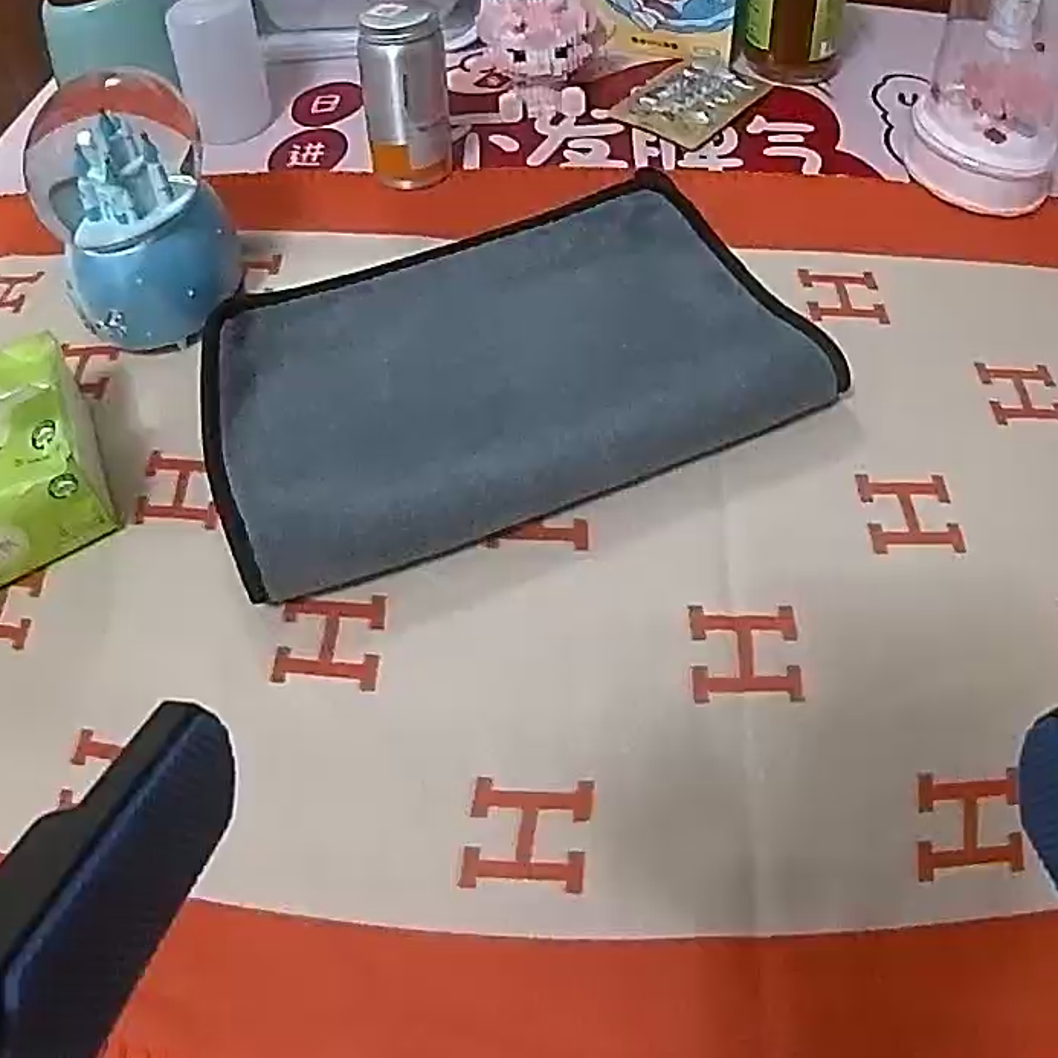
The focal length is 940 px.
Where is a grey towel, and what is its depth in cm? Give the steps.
Location: (396, 414)
Endpoints: (209, 466), (768, 294)
Span in the image = √((768 − 209)² + (466 − 294)²) = 585 px
True span ≈ 29.2 cm
Depth = focal length × true span ÷ span in the image = 940 × 29.2 ÷ 585 = 46.9 cm
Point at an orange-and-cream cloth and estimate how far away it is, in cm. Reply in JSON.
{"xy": [625, 863], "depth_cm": 32.3}
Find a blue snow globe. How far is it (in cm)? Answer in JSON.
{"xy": [150, 255], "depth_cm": 43.5}
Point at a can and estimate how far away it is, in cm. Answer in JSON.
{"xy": [405, 84], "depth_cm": 51.7}
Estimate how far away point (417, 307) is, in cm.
48.4
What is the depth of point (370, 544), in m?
0.384
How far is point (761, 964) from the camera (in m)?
0.299
